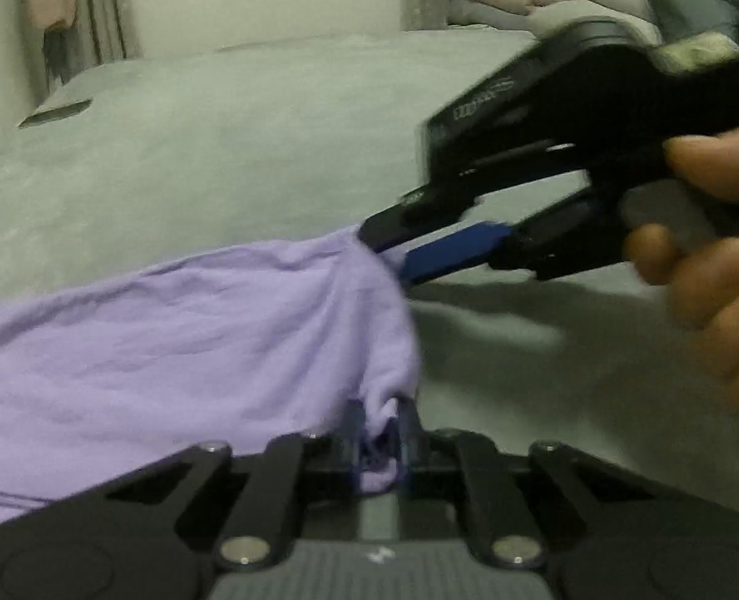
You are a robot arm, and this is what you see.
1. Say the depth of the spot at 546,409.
18 cm
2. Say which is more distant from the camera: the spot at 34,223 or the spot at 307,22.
the spot at 307,22
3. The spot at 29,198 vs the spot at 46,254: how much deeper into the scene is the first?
9 cm
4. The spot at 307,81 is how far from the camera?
72 cm
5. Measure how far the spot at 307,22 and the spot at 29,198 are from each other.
221 cm
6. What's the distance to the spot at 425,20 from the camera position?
214 cm
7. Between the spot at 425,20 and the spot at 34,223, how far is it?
239 cm
